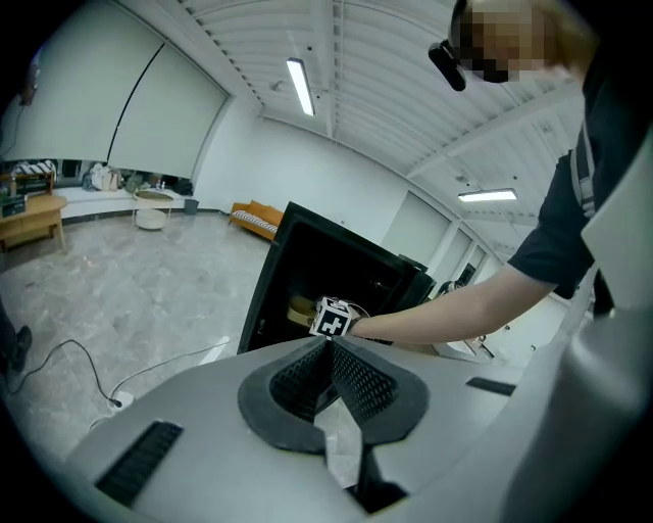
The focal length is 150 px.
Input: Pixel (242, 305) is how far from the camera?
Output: approx. 136.1 cm
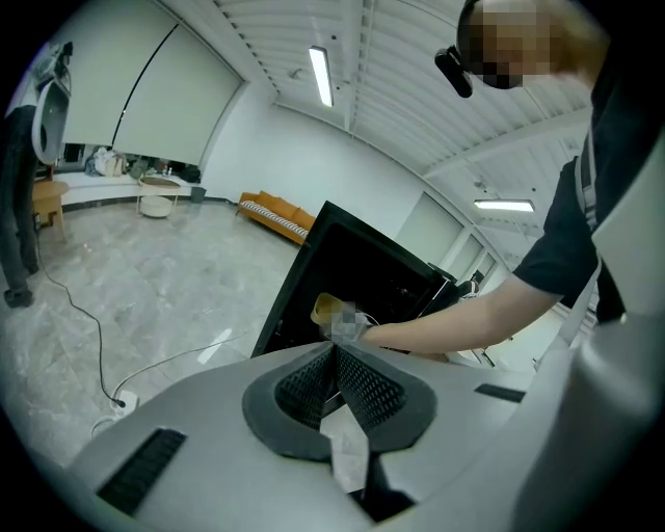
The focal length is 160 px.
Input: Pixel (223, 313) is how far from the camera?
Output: approx. 108.7 cm
